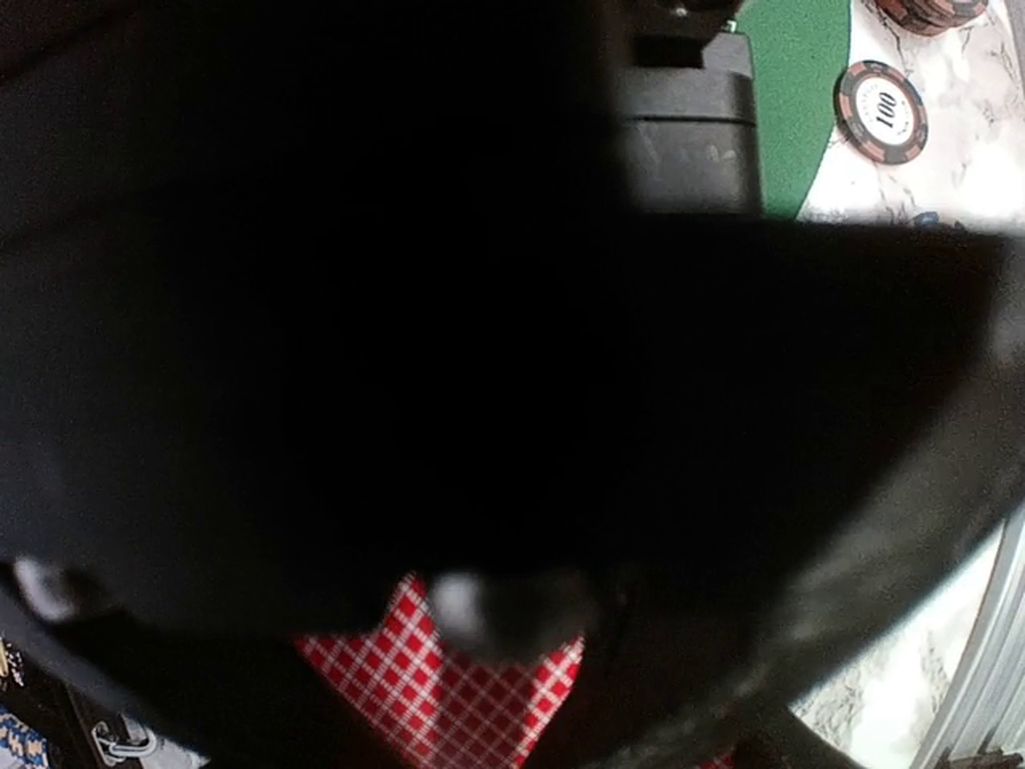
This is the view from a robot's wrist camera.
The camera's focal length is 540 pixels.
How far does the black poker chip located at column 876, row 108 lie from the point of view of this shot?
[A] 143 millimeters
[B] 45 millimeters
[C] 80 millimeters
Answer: A
